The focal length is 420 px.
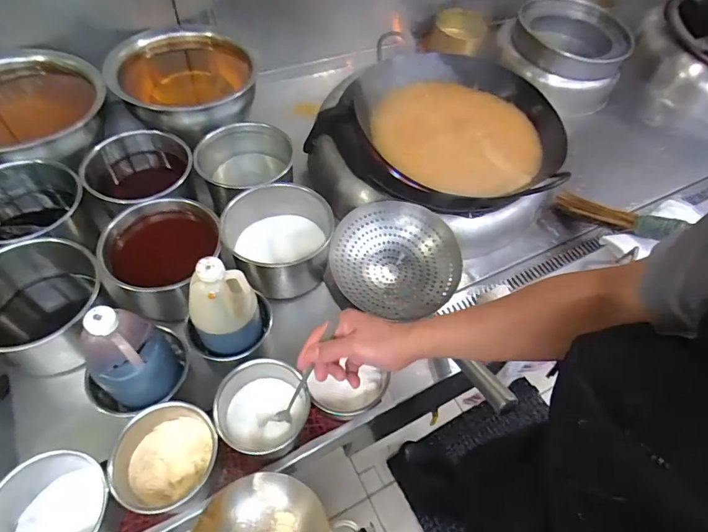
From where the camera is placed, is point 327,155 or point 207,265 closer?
point 207,265

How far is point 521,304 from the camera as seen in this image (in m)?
0.47

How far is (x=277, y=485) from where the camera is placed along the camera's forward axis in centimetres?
49.9

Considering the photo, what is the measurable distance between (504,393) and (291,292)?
37.9 cm

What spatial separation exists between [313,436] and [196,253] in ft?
1.32

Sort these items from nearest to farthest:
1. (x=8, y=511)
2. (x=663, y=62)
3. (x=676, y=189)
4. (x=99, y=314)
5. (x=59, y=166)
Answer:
(x=99, y=314) → (x=8, y=511) → (x=59, y=166) → (x=676, y=189) → (x=663, y=62)

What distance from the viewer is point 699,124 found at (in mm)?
1229

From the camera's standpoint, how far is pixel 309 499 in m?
0.49

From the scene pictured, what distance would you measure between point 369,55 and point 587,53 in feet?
2.11

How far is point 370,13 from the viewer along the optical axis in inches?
47.75

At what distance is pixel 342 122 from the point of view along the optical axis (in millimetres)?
899

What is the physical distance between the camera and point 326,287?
0.77 metres

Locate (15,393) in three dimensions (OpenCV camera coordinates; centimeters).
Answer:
(-50.3, 18.9, 62.8)

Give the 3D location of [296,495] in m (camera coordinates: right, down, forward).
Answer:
(-0.067, 0.267, 0.493)

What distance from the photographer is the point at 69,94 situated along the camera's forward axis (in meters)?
0.96

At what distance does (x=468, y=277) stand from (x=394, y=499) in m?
0.85

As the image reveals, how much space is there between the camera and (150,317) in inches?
27.36

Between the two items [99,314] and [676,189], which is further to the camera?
[676,189]

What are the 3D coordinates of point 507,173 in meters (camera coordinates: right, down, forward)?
(0.312, -0.188, 0.857)

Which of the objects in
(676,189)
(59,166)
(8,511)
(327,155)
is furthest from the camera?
(676,189)

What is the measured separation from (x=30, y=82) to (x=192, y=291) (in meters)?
0.75

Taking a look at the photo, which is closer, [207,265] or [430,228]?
[207,265]

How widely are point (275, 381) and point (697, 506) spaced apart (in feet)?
1.64
